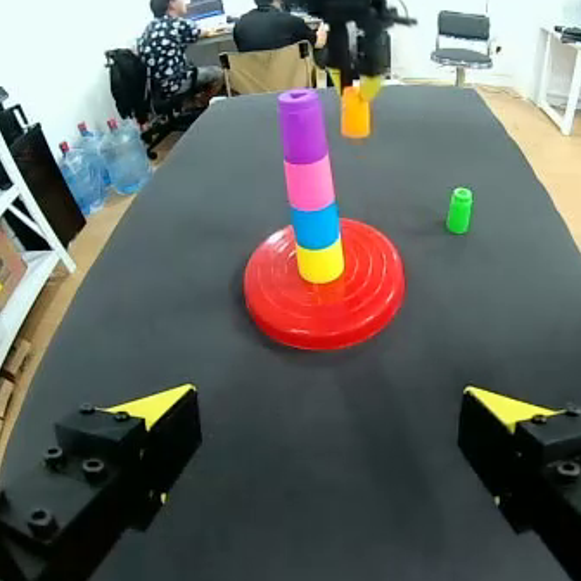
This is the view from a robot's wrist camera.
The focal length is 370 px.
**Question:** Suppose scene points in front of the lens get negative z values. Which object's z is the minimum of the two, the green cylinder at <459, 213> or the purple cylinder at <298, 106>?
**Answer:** The green cylinder.

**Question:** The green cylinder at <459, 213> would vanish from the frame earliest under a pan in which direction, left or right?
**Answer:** Left.

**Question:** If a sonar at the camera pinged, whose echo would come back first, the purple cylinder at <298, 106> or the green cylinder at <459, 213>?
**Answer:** The purple cylinder.

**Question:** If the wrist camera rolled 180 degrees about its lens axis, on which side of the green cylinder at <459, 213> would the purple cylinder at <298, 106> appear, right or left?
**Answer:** Right.

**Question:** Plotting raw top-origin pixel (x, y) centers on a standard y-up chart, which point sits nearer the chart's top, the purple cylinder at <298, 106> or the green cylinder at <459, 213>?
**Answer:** The green cylinder.

